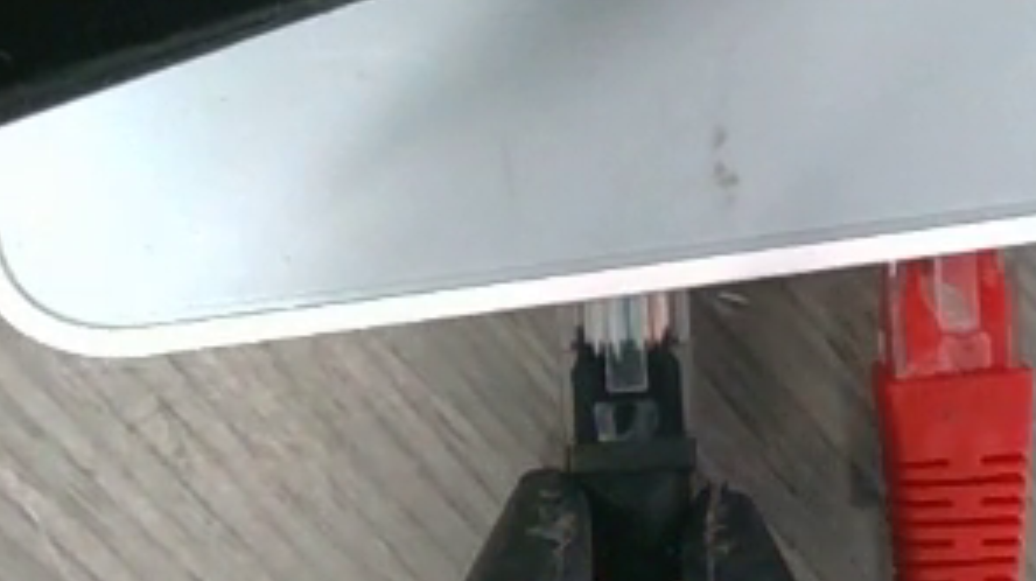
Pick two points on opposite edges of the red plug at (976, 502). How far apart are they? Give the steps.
Real size: about 1.2 cm
Opposite edges: (887, 502), (1027, 502)
Size in the image = 1027 - 887 = 140 px
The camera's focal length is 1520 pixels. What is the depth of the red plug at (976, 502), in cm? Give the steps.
Depth = focal length * real size / size in the image = 1520 * 1.2 / 140 = 13.0 cm
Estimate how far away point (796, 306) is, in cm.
14.8
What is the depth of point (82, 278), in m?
0.123
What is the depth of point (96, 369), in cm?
14.7
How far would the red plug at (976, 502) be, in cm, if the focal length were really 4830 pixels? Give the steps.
Depth = focal length * real size / size in the image = 4830 * 1.2 / 140 = 41.4 cm
